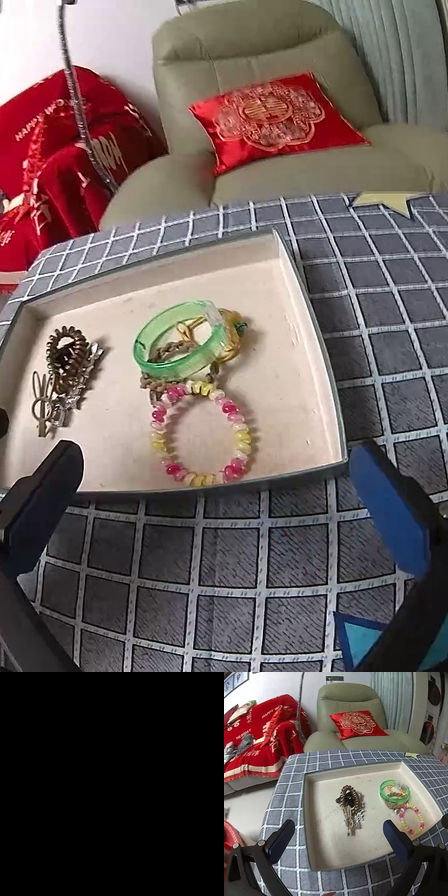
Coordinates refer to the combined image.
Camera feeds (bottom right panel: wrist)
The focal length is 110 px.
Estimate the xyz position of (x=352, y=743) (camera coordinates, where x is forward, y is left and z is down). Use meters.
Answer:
(0.675, -0.108, -0.272)

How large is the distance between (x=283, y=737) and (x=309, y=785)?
597mm

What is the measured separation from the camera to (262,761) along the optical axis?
2.364ft

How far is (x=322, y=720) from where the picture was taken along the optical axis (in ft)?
3.088

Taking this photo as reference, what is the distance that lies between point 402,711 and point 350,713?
1.907 feet

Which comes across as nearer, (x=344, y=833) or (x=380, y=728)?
(x=344, y=833)

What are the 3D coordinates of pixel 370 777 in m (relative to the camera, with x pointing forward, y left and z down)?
(0.275, -0.091, -0.019)

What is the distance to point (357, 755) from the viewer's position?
37.0 cm

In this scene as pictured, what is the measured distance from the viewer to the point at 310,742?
2.031ft

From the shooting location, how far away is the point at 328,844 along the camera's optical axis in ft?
0.527

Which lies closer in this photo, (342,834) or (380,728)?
(342,834)

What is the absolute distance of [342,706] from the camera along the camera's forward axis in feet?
2.932

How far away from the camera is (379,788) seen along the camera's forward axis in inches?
9.61

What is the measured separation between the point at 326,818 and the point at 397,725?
4.155 ft

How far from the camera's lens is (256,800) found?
923 mm

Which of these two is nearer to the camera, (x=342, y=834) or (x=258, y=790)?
(x=342, y=834)

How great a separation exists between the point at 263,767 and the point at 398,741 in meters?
1.123

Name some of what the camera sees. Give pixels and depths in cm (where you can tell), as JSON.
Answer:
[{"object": "green bangle", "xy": [394, 794]}, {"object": "cream tray", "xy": [320, 844], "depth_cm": 16.0}, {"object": "green armchair", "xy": [355, 723], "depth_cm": 76.0}, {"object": "red blanket", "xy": [261, 755], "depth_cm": 71.2}]
